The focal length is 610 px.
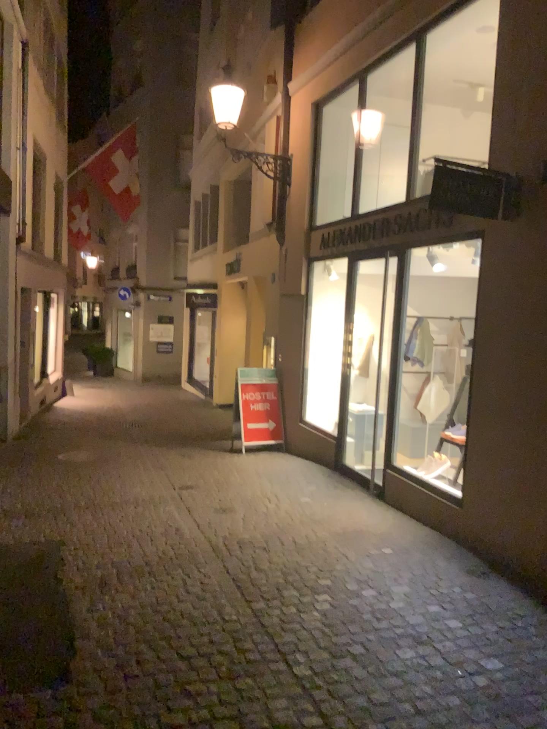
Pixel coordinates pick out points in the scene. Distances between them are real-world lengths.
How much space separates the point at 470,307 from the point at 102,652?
3467 millimetres

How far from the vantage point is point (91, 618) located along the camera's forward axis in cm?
336

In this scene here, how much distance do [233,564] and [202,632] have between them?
1.04 metres

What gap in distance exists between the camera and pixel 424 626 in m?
3.39

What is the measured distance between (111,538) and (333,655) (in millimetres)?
2221

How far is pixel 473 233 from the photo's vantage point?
477 cm

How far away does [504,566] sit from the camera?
14.0 feet

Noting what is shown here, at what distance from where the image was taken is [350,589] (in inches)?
153

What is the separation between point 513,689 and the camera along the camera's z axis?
111 inches

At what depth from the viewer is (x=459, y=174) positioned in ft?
14.0

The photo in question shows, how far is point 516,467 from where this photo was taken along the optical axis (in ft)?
14.1

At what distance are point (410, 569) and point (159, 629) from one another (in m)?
1.85

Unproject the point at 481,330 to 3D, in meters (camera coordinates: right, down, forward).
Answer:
(1.57, -0.20, 4.57)

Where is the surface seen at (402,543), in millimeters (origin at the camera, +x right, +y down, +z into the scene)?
(1019, 1478, 4809)

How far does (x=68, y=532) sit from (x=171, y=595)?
139 cm

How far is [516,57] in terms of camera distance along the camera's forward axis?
14.1 feet

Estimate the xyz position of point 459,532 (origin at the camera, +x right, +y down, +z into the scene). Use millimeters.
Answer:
(1476, 1396, 4836)
